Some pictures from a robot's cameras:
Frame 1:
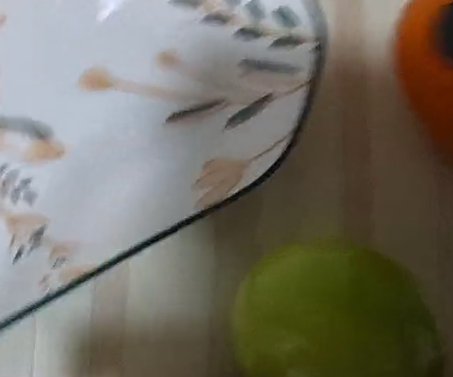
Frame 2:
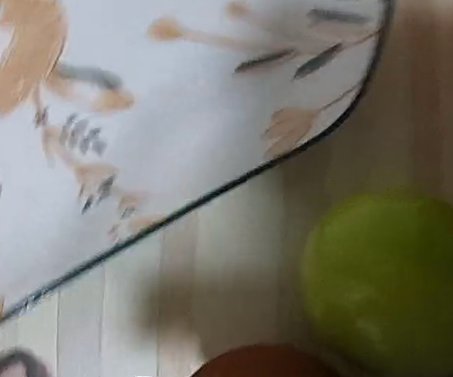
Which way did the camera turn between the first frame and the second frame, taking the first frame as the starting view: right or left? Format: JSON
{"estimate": "left"}
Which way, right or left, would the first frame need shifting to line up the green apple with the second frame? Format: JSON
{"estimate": "right"}
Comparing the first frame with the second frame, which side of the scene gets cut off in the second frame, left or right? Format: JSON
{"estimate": "right"}
